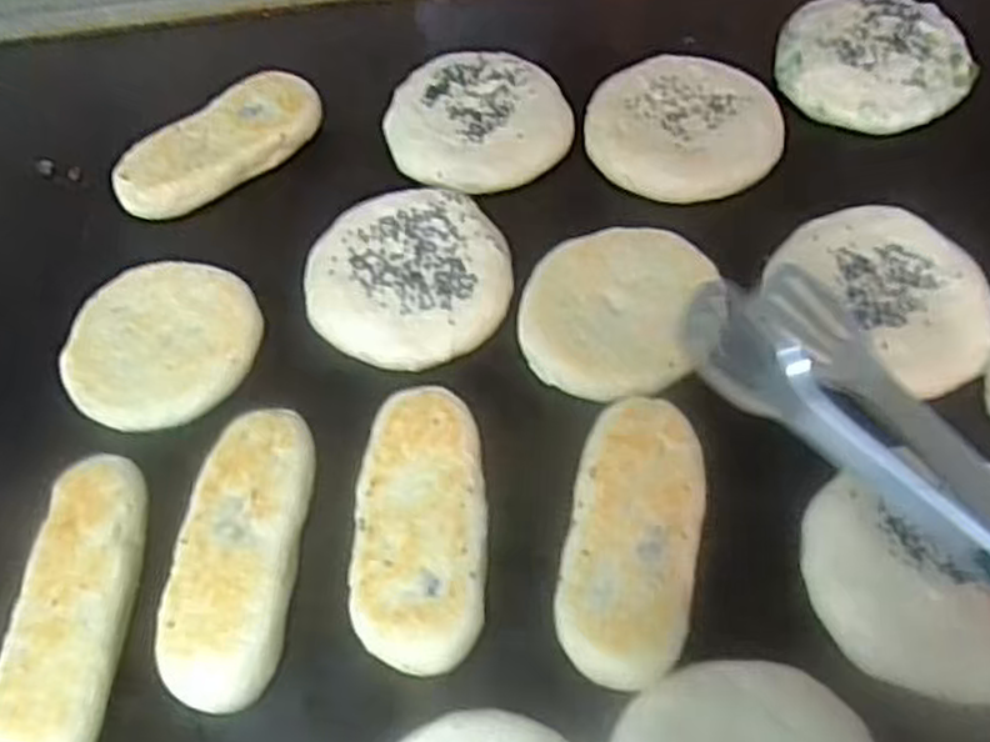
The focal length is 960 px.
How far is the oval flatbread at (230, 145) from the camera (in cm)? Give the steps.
Opposite edges: (120, 205), (317, 89)
Actual size ≈ 15.3 cm
Size in the image = √((317 − 120)² + (205 − 89)²) = 229 px
Distance = focal length × actual size / size in the image = 960 × 15.3 / 229 = 64.1 cm
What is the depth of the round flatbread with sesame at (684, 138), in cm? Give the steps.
Opposite edges: (582, 128), (785, 128)
Actual size ≈ 13.3 cm
Size in the image = 785 − 582 = 203 px
Distance = focal length × actual size / size in the image = 960 × 13.3 / 203 = 62.9 cm
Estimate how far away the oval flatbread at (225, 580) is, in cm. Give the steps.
Opposite edges: (260, 409), (205, 712)
Actual size ≈ 15.5 cm
Size in the image = √((260 − 205)² + (712 − 409)²) = 308 px
Distance = focal length × actual size / size in the image = 960 × 15.5 / 308 = 48.3 cm
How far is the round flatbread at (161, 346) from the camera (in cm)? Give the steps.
Opposite edges: (63, 346), (259, 346)
Actual size ≈ 11.4 cm
Size in the image = 259 − 63 = 196 px
Distance = focal length × actual size / size in the image = 960 × 11.4 / 196 = 55.8 cm
